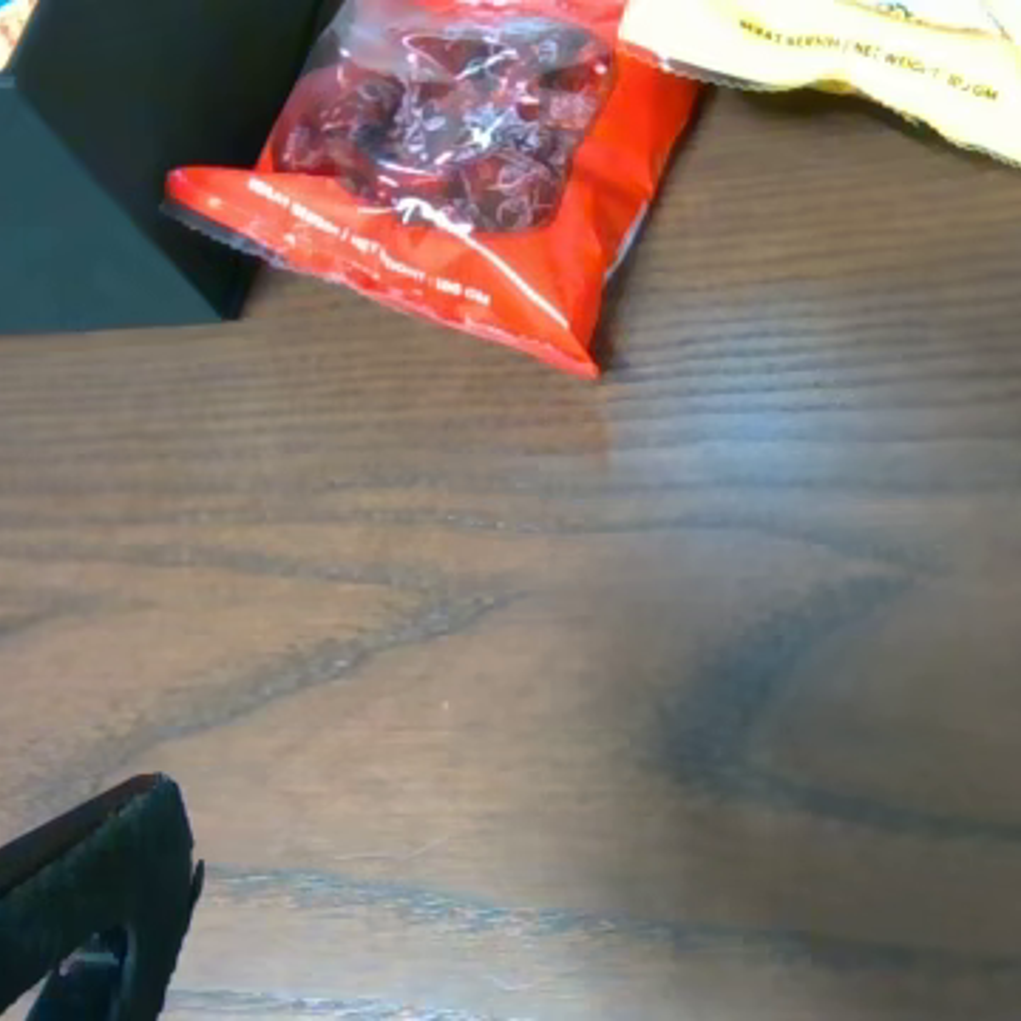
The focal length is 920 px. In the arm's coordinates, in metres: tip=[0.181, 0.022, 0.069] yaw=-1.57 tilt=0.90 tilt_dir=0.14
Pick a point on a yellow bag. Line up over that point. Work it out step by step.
Yellow bag: at (934, 55)
Going straight down, the gripper lands at: (697, 895)
Gap right in the image: about 0.061 m
Gap up in the image: about 0.174 m
Image right, in the arm's axes = (cos(yaw), sin(yaw)) = (cos(-1.57), sin(-1.57)) = (0.001, -1.000)
Image up, in the arm's axes = (-sin(yaw), cos(yaw)) = (1.000, 0.001)
Move = gap right * image right + gap up * image up = 0.061 * (0.001, -1.000) + 0.174 * (1.000, 0.001) = (0.174, -0.061) m
New position = tip + move = (0.181, 0.022) + (0.174, -0.061) = (0.355, -0.039) m
Length of the move = sqrt(0.174^2 + (-0.061)^2) = 0.184 m
Lined up to begin with (within 0.02 m)? 0.184 >= 0.02, so no
